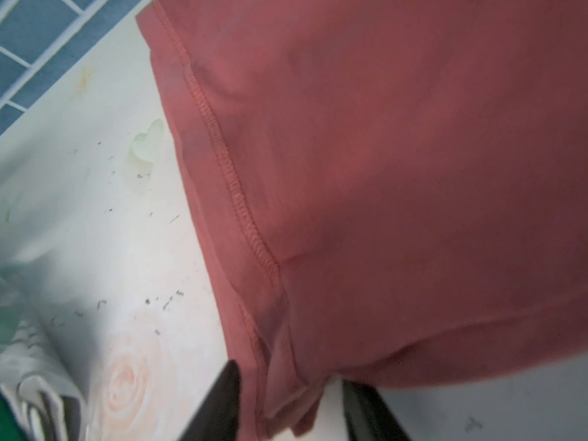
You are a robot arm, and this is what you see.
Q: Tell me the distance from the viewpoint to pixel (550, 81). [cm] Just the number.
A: 8.9
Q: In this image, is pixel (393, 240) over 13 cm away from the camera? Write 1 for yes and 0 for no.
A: 0
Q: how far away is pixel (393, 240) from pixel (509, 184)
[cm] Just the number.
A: 4.3
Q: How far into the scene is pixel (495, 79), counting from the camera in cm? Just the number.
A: 9.5
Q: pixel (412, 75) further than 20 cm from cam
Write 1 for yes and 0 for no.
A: 0
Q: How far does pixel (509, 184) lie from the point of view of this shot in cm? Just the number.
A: 9.0
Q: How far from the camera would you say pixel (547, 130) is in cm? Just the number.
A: 8.8
